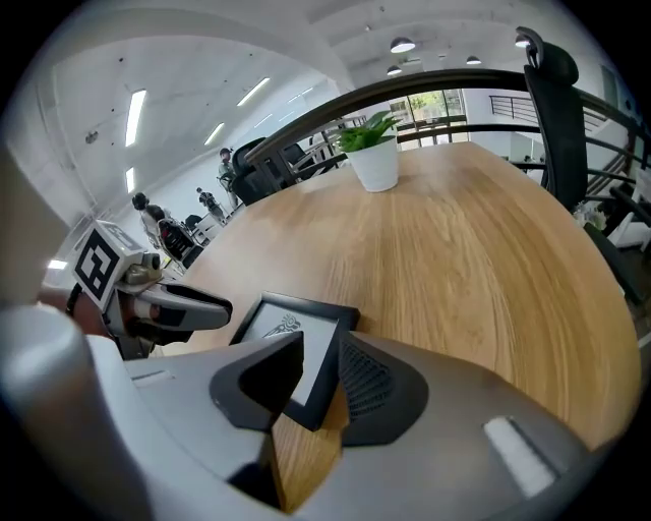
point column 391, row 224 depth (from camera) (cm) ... 22.3
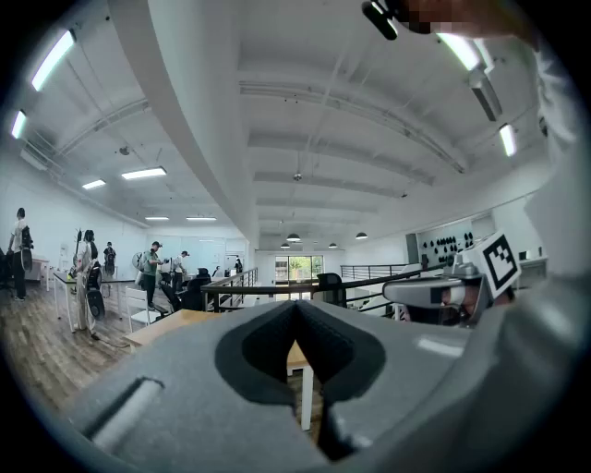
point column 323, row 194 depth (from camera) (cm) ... 475.3
